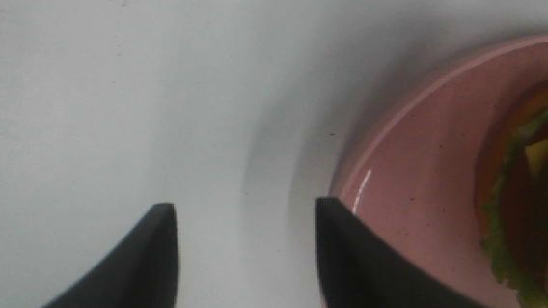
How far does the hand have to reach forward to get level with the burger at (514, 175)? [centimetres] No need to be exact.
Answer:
9 centimetres along the approach axis.
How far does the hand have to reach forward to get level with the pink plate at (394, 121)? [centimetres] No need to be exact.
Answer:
10 centimetres along the approach axis.
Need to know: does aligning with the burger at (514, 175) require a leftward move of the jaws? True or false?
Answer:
false
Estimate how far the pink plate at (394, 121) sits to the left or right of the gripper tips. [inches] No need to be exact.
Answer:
Should be 3 inches to the right.
